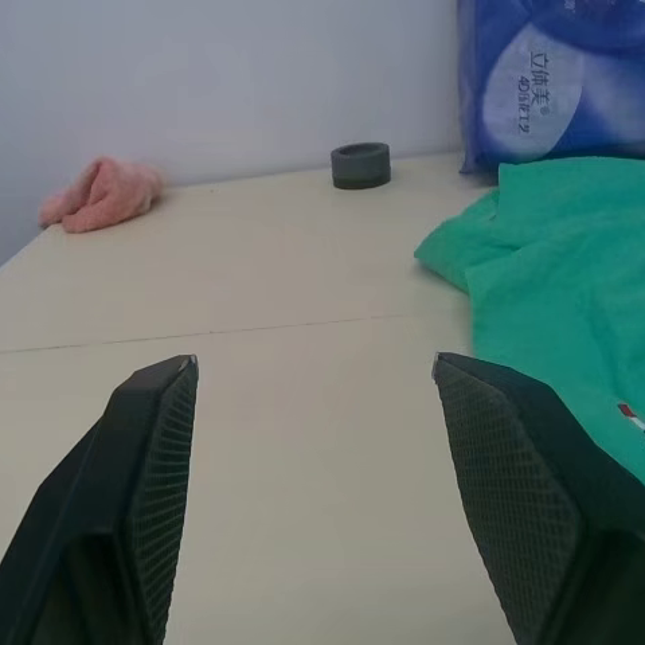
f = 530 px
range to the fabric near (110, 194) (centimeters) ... 58
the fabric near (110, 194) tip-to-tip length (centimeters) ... 15
